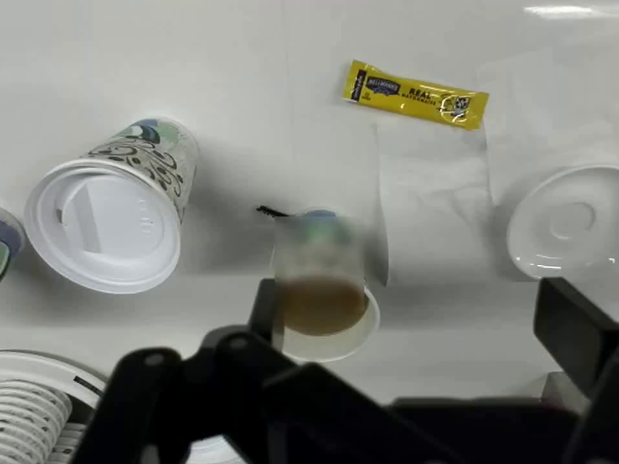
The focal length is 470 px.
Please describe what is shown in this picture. The picture shows a white surface viewed from above, holding paper cups, a yellow condiment packet, and a round white lid-like object, with dark gripper parts visible along the bottom.
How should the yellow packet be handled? It should be gripped gently so that it does not burst.
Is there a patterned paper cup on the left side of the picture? Yes, a paper cup with a swirling pattern is on the left side.
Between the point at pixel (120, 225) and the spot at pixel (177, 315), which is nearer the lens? The point at pixel (120, 225)
